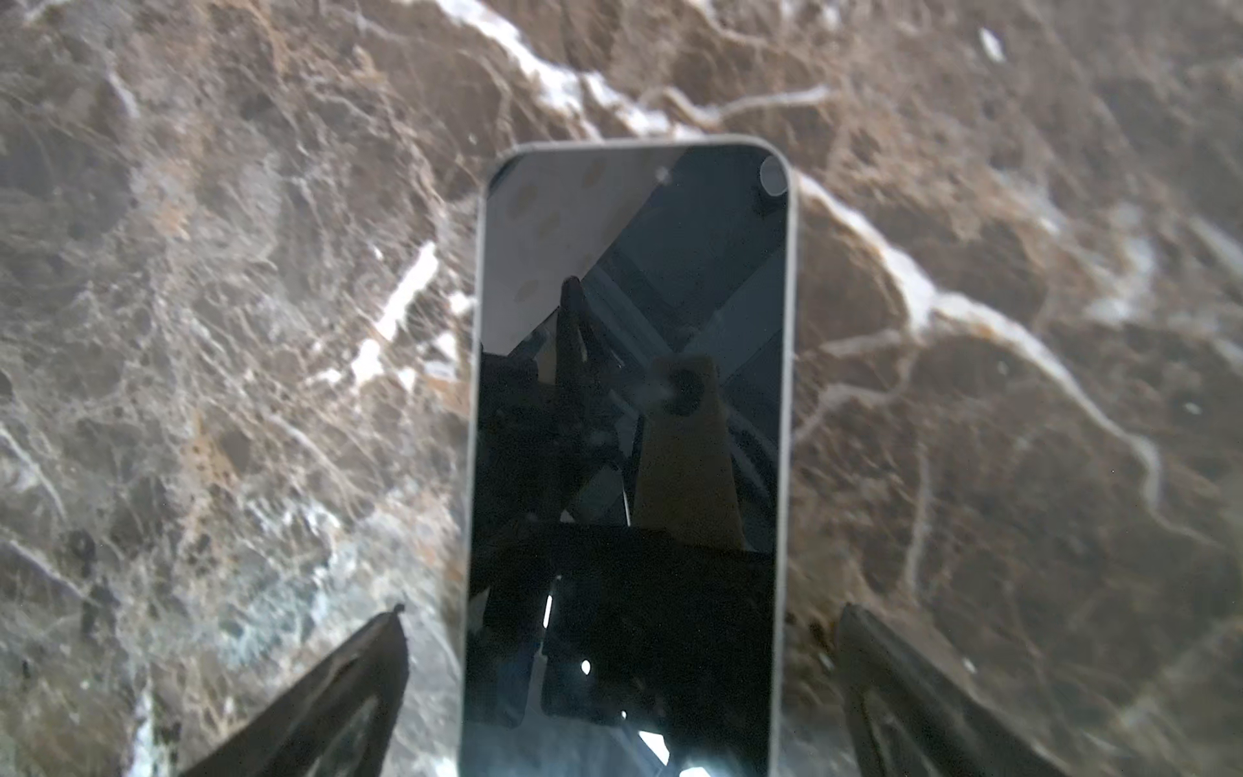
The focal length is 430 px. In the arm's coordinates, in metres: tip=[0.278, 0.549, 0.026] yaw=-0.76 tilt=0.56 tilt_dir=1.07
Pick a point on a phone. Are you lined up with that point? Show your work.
Phone: at (584, 710)
Where the gripper would land: (622, 618)
Gap right in the picture ≈ -0.009 m
Gap up in the picture ≈ -0.020 m
Picture right, in the arm's axes = (cos(yaw), sin(yaw)) = (cos(-0.76), sin(-0.76)) = (0.725, -0.689)
Picture up, in the arm's axes = (-sin(yaw), cos(yaw)) = (0.689, 0.725)
Move = gap right × picture right + gap up × picture up = -0.009 × (0.725, -0.689) + (-0.020) × (0.689, 0.725) = (-0.020, -0.008) m
Target = tip + move = (0.278, 0.549) + (-0.020, -0.008) = (0.258, 0.541) m
Distance to move = √((-0.020)² + (-0.008)²) = 0.022 m
Lined up (within 0.02 m)? 0.022 ≥ 0.02, so no
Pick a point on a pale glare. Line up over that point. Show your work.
Pale glare: at (653, 740)
Where the gripper would land: (622, 618)
Gap right in the picture ≈ 0.007 m
Gap up in the picture ≈ -0.025 m
Picture right, in the arm's axes = (cos(yaw), sin(yaw)) = (cos(-0.76), sin(-0.76)) = (0.725, -0.689)
Picture up, in the arm's axes = (-sin(yaw), cos(yaw)) = (0.689, 0.725)
Move = gap right × picture right + gap up × picture up = 0.007 × (0.725, -0.689) + (-0.025) × (0.689, 0.725) = (-0.012, -0.023) m
Target = tip + move = (0.278, 0.549) + (-0.012, -0.023) = (0.266, 0.526) m
Distance to move = √((-0.012)² + (-0.023)²) = 0.026 m
Lined up to begin with (within 0.02 m)? 0.026 ≥ 0.02, so no
